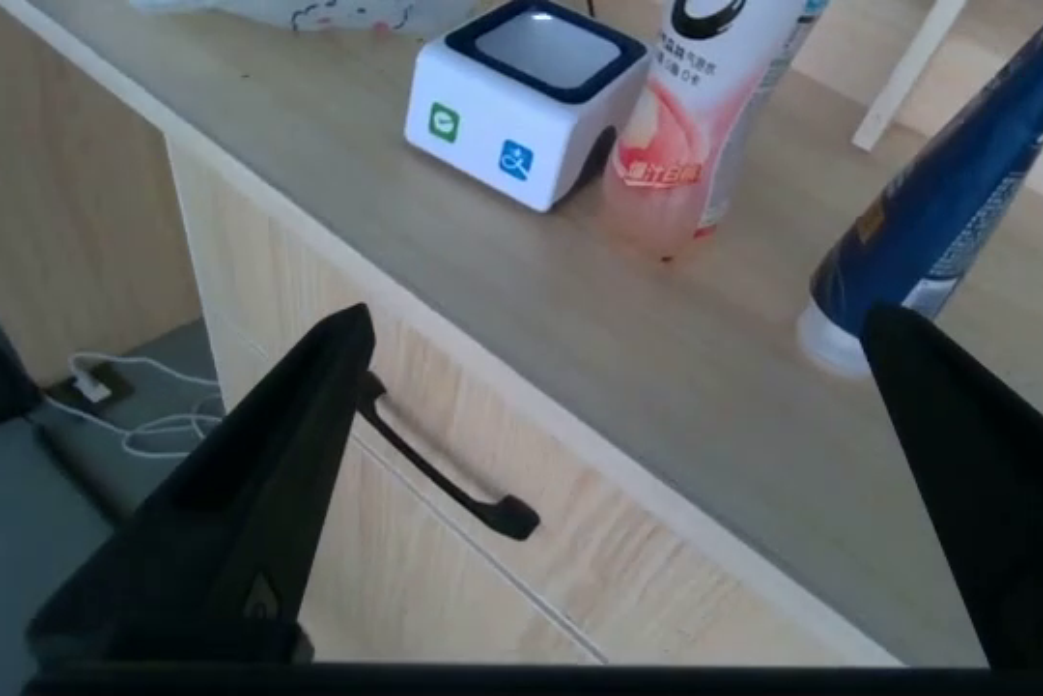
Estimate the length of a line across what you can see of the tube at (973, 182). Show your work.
True size ≈ 3.6 cm
Edge pixels: (929, 144), (1005, 210)
Size in the image = √((1005 - 929)² + (210 - 144)²) = 101 px
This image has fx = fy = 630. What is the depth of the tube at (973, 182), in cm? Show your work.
Depth = focal length × true size / size in the image = 630 × 3.6 / 101 = 22.5 cm
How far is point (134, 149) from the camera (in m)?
1.178
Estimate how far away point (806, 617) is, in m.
0.230
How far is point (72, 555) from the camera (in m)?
1.110
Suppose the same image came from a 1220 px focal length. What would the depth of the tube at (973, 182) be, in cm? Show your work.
Depth = focal length × true size / size in the image = 1220 × 3.6 / 101 = 43.5 cm
